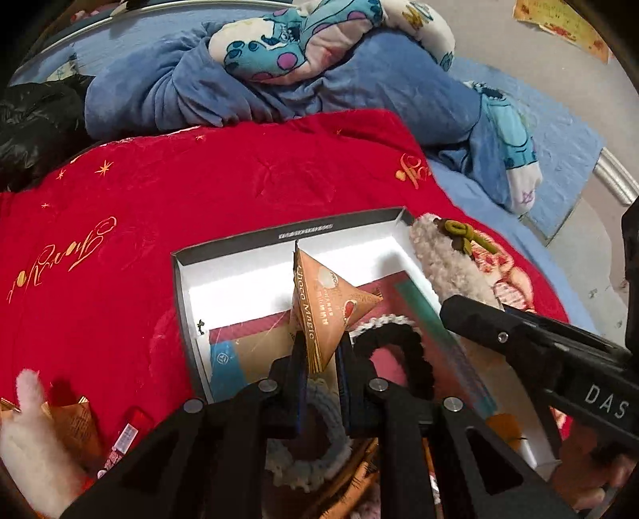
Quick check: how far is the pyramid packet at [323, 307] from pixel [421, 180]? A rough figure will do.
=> about 340 mm
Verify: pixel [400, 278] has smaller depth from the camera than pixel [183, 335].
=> no
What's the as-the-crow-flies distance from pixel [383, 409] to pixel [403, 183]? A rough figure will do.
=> about 338 mm
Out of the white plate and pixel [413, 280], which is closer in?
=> I can't find the white plate in this picture.
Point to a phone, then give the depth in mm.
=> I don't see any phone in this image.
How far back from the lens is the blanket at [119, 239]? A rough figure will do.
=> about 187 mm
